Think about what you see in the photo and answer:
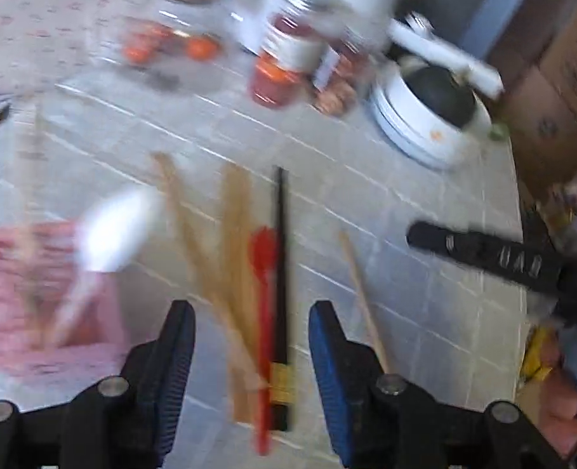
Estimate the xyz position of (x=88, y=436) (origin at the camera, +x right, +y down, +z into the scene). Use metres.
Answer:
(-0.037, 0.040, 0.060)

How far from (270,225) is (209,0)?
23.9 cm

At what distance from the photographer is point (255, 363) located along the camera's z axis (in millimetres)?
281

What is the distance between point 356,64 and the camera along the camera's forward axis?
0.423 metres

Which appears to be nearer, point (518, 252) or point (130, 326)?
point (518, 252)

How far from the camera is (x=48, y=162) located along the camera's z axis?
30.8 cm

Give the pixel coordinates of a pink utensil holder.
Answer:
(46, 297)

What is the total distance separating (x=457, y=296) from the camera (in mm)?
391

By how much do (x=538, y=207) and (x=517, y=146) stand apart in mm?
584

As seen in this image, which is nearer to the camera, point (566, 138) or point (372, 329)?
point (372, 329)

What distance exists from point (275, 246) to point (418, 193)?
21.1 centimetres

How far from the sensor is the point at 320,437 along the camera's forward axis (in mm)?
269

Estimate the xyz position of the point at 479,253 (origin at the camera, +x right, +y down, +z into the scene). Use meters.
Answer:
(0.089, 0.010, 0.165)

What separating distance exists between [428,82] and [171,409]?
1.490 ft

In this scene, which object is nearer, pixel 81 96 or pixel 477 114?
pixel 81 96

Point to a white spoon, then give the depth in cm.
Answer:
[122,228], 17.1 cm

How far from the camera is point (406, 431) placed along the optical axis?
6.4 centimetres

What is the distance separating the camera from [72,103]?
0.354m

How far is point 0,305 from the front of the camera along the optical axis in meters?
0.170

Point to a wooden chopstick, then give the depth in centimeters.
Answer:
(30,171), 29.7 centimeters
